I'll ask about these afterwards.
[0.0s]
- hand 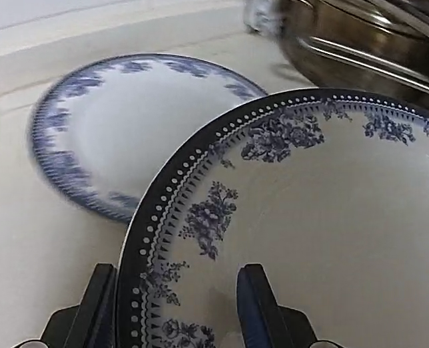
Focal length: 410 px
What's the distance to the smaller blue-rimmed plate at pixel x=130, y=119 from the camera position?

34.7 cm

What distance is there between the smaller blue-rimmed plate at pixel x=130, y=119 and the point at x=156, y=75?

6.6 cm

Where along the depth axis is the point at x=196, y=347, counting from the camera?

11.1 cm

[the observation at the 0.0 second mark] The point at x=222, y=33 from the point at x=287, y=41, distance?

8.0 cm

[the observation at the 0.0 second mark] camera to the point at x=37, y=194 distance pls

27.4 cm

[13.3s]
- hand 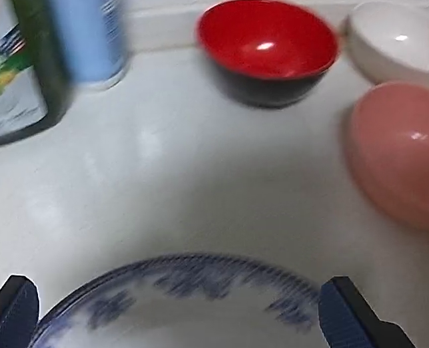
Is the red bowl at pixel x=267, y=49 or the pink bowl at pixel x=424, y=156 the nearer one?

the pink bowl

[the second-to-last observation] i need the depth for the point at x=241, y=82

39.1 cm

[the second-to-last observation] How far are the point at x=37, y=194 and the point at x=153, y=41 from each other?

22.5 cm

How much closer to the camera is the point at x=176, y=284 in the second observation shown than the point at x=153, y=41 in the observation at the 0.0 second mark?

19.0 cm

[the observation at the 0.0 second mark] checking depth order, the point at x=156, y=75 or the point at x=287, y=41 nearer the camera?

the point at x=156, y=75

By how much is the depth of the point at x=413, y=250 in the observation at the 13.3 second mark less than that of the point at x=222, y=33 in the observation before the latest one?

20.2 cm

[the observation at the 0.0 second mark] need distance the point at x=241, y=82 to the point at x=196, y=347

31.4 cm

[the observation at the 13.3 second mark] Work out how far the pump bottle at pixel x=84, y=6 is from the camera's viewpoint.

28.9 cm

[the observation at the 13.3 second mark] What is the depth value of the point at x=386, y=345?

7.9 cm

